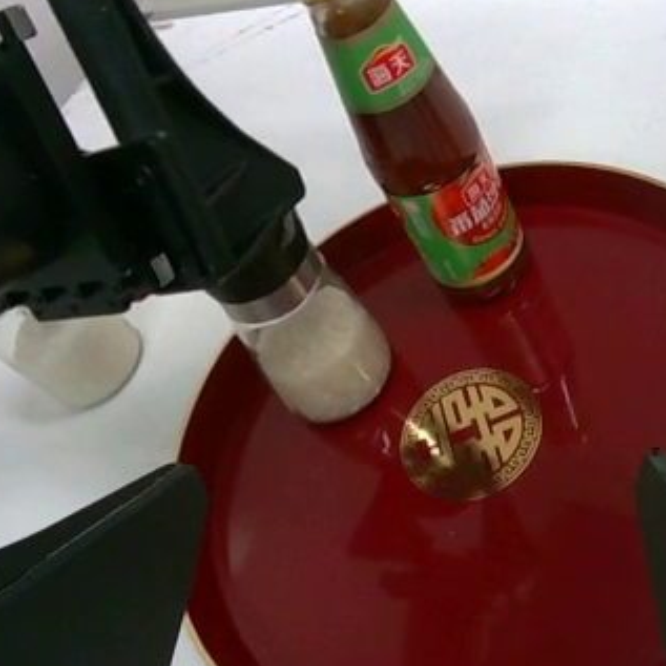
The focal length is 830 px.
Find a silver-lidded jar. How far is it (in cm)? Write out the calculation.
Position in the image: (318, 347)
Endpoints: (257, 361), (352, 291)
Size in the image = sqrt((352 - 257)**2 + (361 - 291)**2) = 118 px
True size ~ 5.6 cm
Distance = focal length * true size / size in the image = 830 * 5.6 / 118 = 39.4 cm
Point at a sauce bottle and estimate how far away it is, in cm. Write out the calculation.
Position in the image: (421, 141)
Endpoints: (356, 132), (452, 88)
Size in the image = sqrt((452 - 356)**2 + (132 - 88)**2) = 106 px
True size ~ 4.4 cm
Distance = focal length * true size / size in the image = 830 * 4.4 / 106 = 34.5 cm
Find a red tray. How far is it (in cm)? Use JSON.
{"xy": [410, 627], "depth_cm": 34.9}
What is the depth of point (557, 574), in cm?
33.8
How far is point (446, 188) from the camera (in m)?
0.36
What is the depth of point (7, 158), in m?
0.23
